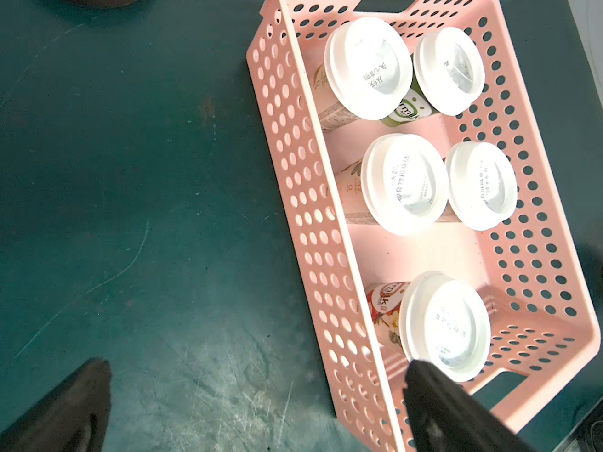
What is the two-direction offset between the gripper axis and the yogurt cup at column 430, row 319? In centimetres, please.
11.7 cm right / 7.2 cm down
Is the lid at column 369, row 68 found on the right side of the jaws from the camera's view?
yes
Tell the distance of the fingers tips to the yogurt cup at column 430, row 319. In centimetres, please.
16.4 cm
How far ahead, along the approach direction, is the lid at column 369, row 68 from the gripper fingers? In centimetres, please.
18.6 cm
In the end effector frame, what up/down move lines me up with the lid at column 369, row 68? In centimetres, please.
6.9 cm up
